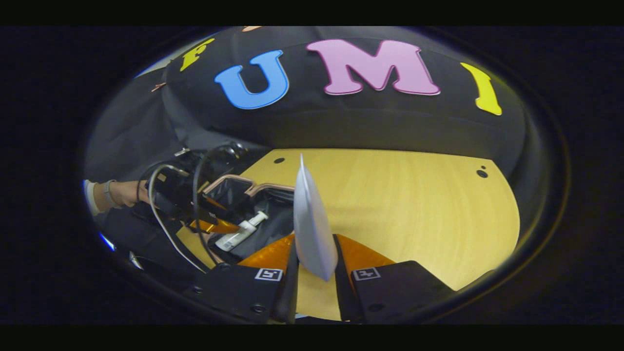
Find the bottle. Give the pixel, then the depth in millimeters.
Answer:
[239, 237], 338 millimeters

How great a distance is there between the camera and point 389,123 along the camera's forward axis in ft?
1.407

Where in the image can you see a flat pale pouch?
(309, 214)

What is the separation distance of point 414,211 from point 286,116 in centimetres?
58.9

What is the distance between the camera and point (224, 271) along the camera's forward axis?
6.1 cm

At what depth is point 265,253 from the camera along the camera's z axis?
0.102 meters

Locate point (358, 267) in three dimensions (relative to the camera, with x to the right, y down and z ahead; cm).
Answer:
(3.1, 6.2, 8.1)

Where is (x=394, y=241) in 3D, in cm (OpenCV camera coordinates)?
(18.4, 13.7, 26.8)

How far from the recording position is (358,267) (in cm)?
8.2

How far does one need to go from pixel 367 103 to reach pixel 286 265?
53.1 centimetres

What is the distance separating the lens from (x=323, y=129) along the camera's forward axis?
55.6 cm

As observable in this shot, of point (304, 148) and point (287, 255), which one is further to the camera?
point (304, 148)

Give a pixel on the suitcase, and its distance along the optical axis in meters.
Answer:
(234, 179), 0.509 meters

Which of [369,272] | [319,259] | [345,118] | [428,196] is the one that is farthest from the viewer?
[345,118]

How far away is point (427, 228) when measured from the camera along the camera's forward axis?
0.837ft

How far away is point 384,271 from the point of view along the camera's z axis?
0.066 m

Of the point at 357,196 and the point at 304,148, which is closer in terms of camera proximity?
the point at 357,196

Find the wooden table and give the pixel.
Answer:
(414,204)

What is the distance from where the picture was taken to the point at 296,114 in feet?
1.696

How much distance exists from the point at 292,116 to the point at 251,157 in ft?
1.040

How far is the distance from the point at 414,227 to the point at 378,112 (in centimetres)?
42.7
